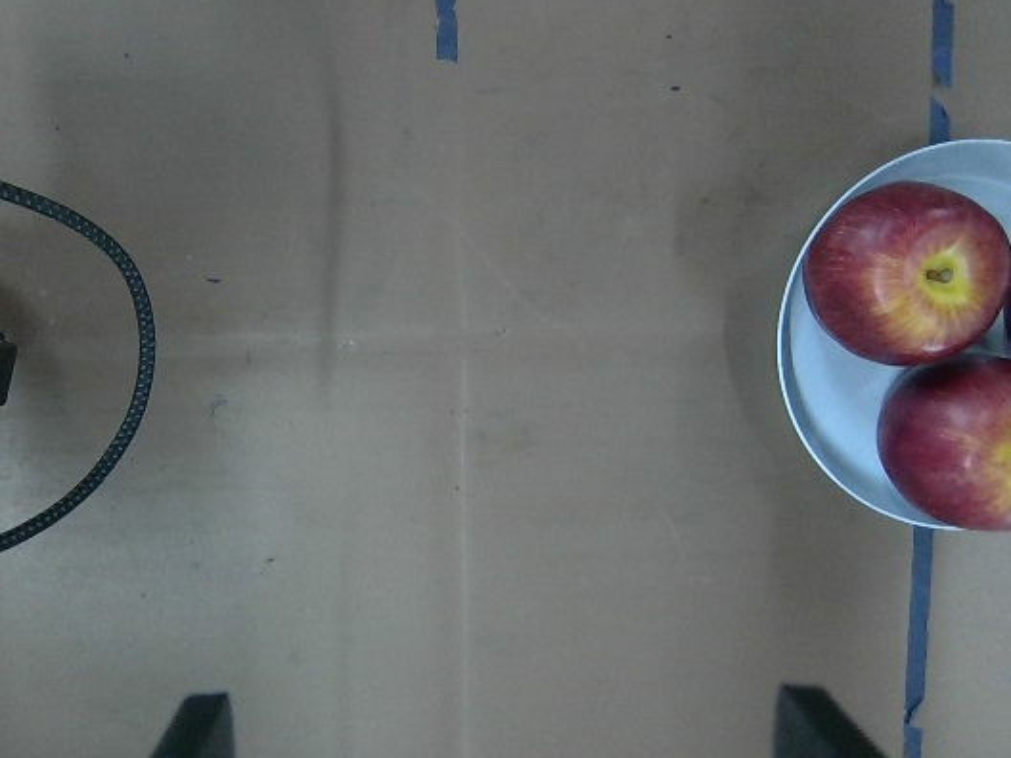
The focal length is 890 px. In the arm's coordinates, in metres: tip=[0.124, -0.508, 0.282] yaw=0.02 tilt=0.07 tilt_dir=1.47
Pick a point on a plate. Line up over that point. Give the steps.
Plate: pixel (835, 389)
Going straight down, the gripper lands at: (458, 487)
Offset right in the image ≈ 0.181 m
Offset up in the image ≈ 0.046 m
Image right, in the arm's axes = (cos(yaw), sin(yaw)) = (cos(0.02), sin(0.02)) = (1.000, 0.020)
Image up, in the arm's axes = (-sin(yaw), cos(yaw)) = (-0.020, 1.000)
Move = offset right × image right + offset up × image up = 0.181 × (1.000, 0.020) + 0.046 × (-0.020, 1.000) = (0.180, 0.050) m
New position = tip + move = (0.124, -0.508) + (0.180, 0.050) = (0.304, -0.458) m
Distance to move = √(0.180² + 0.050²) = 0.187 m
Lined up to begin with (within 0.02 m)? 0.187 ≥ 0.02, so no
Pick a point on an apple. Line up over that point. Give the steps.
Apple: pixel (908, 270)
Going straight down, the gripper lands at: (458, 487)
Offset right in the image ≈ 0.182 m
Offset up in the image ≈ 0.096 m
Image right, in the arm's axes = (cos(yaw), sin(yaw)) = (cos(0.02), sin(0.02)) = (1.000, 0.020)
Image up, in the arm's axes = (-sin(yaw), cos(yaw)) = (-0.020, 1.000)
Move = offset right × image right + offset up × image up = 0.182 × (1.000, 0.020) + 0.096 × (-0.020, 1.000) = (0.180, 0.100) m
New position = tip + move = (0.124, -0.508) + (0.180, 0.100) = (0.304, -0.408) m
Distance to move = √(0.180² + 0.100²) = 0.206 m
Lined up to begin with (within 0.02 m)? 0.206 ≥ 0.02, so no
